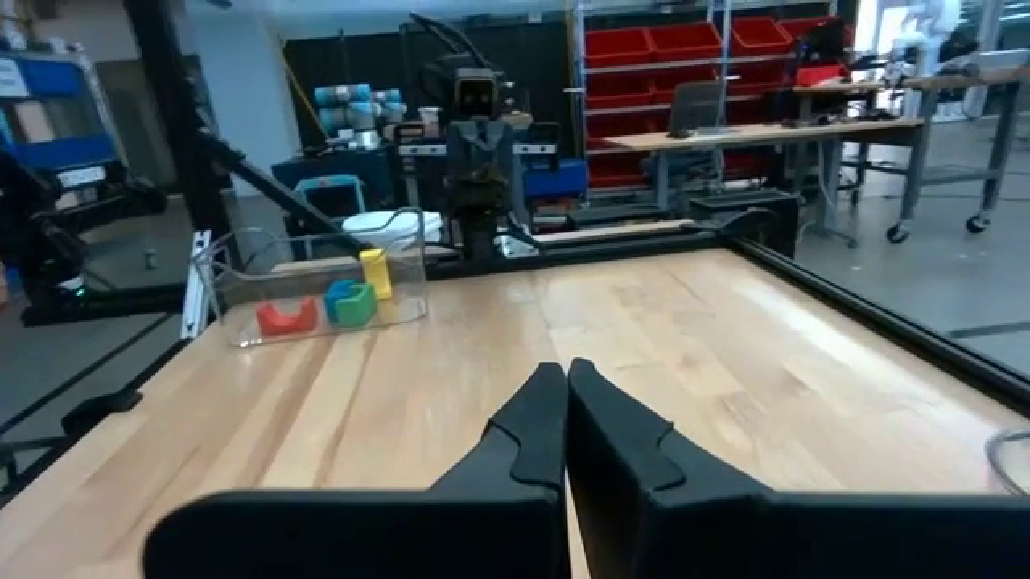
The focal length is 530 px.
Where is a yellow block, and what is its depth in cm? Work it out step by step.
Pixel: (374, 256)
Edge pixels: (370, 250), (384, 299)
Span in the image = √((384 − 370)² + (299 − 250)²) = 51 px
Real span ≈ 6.0 cm
Distance = focal length × real span / span in the image = 530 × 6.0 / 51 = 62.4 cm
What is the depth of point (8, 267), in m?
0.73
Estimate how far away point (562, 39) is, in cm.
391.8
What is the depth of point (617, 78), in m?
3.70
